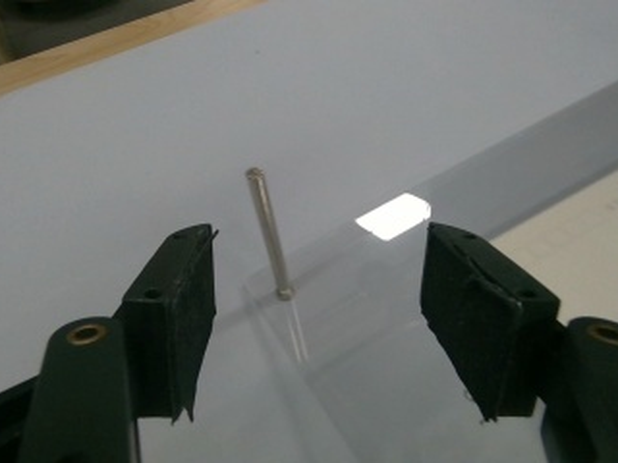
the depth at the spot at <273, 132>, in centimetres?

24.6 cm

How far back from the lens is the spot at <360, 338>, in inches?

7.0 in

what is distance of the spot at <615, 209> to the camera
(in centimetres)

21.7 cm

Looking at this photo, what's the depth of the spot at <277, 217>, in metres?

0.212 m

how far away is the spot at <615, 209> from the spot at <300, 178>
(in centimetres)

15.7 cm

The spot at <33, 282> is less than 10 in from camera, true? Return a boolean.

true

